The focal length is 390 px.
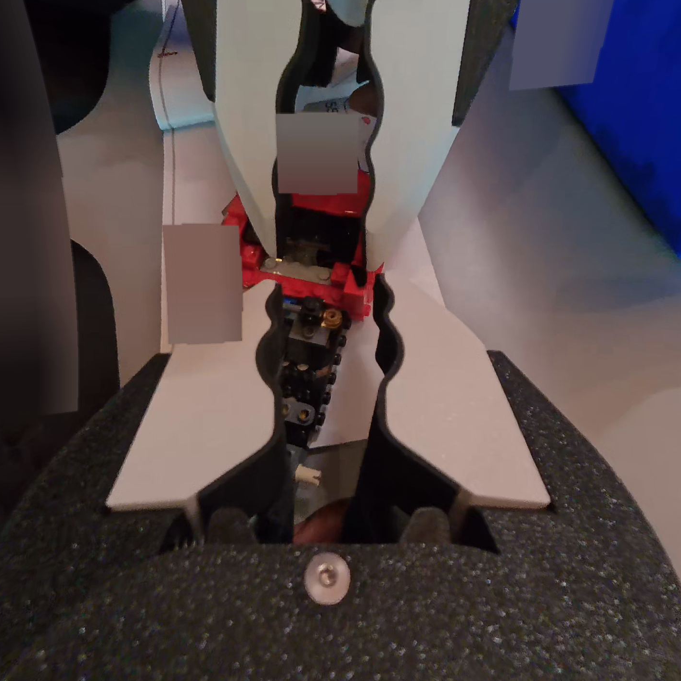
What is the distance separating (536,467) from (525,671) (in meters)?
0.03

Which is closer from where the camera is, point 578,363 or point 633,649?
point 633,649

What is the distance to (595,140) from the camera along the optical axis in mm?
189

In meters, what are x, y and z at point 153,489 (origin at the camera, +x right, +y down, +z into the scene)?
(-0.031, 0.024, 0.066)

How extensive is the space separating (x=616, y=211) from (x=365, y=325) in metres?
0.13

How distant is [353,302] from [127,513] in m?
0.11

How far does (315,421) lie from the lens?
151mm

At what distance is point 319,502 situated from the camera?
0.496ft

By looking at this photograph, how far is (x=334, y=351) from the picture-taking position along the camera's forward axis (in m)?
0.16

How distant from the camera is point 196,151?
209 mm

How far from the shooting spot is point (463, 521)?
66 millimetres

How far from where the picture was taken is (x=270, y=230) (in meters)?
0.14

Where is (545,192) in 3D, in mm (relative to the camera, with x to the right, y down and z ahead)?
(102, -75, 189)

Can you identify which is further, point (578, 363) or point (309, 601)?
point (578, 363)

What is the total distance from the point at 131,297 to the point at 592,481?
191 mm

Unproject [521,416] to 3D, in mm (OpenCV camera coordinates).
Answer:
(36, 14, 79)

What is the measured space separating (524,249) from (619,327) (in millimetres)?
51

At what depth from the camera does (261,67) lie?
11.2 centimetres

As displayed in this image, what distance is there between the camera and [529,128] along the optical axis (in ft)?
0.66

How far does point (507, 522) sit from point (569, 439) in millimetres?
23
